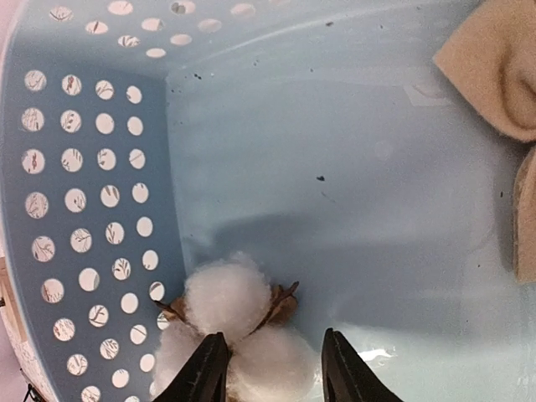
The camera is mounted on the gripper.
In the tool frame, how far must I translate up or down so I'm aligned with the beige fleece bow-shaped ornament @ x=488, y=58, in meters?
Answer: 0.100 up
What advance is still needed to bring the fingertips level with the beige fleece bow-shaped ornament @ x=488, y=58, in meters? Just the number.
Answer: 0.012
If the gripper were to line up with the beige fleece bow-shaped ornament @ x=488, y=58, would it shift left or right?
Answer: right
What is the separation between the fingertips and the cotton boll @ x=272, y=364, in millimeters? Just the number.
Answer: 7
